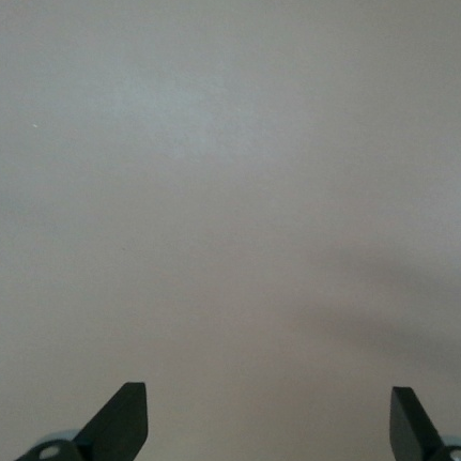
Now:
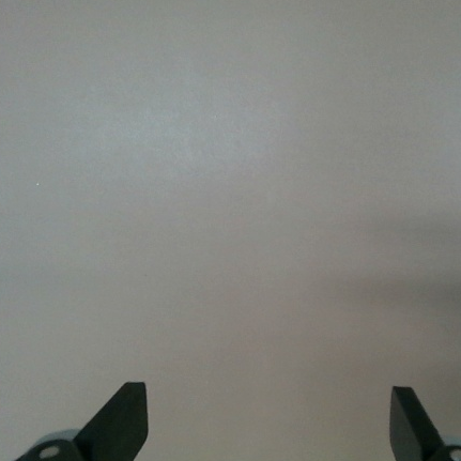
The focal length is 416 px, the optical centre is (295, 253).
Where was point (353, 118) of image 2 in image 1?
[375, 149]
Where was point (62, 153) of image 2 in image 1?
[70, 101]
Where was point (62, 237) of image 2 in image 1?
[45, 188]
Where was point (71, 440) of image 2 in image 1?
on the gripper
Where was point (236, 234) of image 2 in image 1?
[229, 233]
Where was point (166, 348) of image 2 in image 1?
[123, 329]
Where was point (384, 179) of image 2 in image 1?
[389, 217]
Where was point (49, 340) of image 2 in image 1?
[0, 291]
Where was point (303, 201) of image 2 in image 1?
[304, 217]
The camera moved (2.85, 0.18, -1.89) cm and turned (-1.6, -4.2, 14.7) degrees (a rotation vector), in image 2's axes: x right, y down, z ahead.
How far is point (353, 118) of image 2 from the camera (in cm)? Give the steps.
In image 1: (375, 149)
Lens distortion: small
Corrected for the turn = (375, 149) rotated by (1.6, 4.2, -14.7) degrees = (376, 114)
Shift in x = 376 - 353 = 23 px
Pixels from centre = 376 - 295 = 81 px
Depth = (focal length * move right - pixels from centre * move ahead) / shift = (416 * 2.85 - 81 * (-1.89)) / 23 = (1185.6 - (-153.09)) / 23 = 1338.69 / 23 = 58.2 cm
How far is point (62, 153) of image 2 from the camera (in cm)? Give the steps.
In image 1: (70, 101)
Lens distortion: small
Corrected for the turn = (70, 101) rotated by (1.6, 4.2, -14.7) degrees = (75, 151)
Shift in x = 75 - 62 = 13 px
Pixels from centre = 75 - 295 = -220 px
Depth = (focal length * move right - pixels from centre * move ahead) / shift = (416 * 2.85 - (-220) * (-1.89)) / 13 = (1185.6 - 415.8) / 13 = 769.8 / 13 = 59.2 cm
